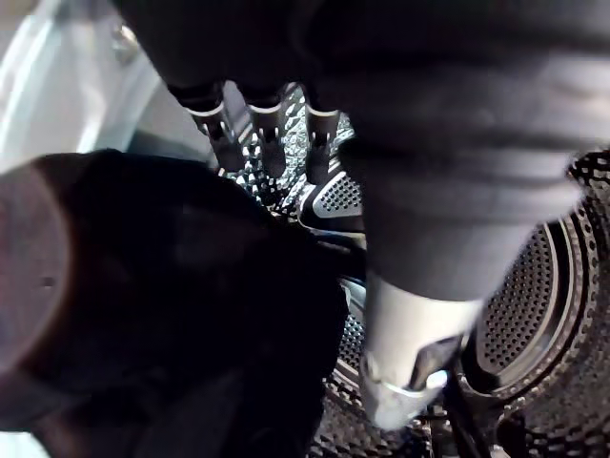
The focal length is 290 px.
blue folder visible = nope
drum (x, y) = [534, 316]
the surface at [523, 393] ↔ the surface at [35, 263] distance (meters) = 0.556
